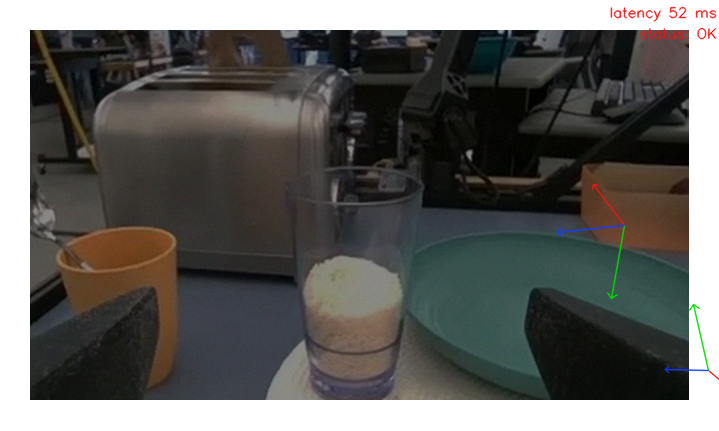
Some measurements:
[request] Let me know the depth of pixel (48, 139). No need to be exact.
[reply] 4601 millimetres.
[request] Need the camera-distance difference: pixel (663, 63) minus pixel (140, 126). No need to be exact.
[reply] 3345 millimetres.
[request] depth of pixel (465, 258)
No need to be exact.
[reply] 540 millimetres.
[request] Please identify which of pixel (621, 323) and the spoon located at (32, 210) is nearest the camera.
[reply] Pixel (621, 323).
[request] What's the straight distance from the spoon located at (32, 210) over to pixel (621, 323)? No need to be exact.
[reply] 353 millimetres.
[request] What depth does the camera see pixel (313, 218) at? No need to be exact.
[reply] 316 millimetres.
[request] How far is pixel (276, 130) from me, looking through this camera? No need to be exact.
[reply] 487 millimetres.
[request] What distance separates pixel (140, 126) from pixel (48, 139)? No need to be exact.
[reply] 4951 millimetres.
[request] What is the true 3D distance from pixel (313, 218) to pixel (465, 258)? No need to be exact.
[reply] 263 millimetres.
